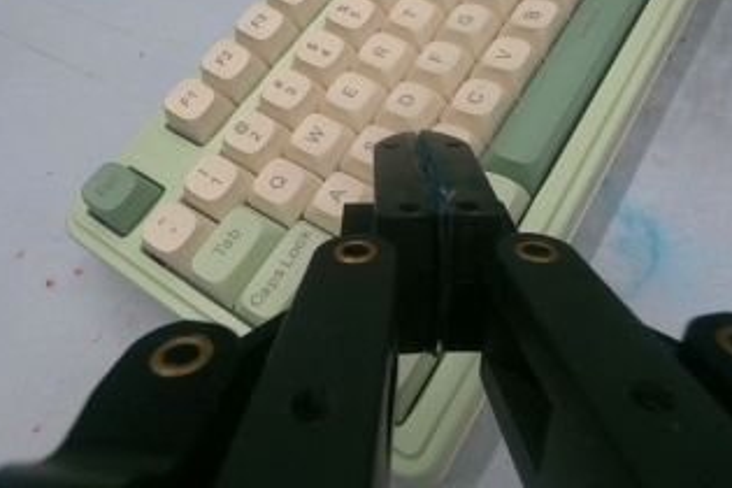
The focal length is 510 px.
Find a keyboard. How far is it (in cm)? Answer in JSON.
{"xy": [484, 36], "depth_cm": 16.6}
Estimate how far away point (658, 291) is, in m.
0.14
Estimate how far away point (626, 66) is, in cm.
15.6
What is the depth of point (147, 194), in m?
0.16
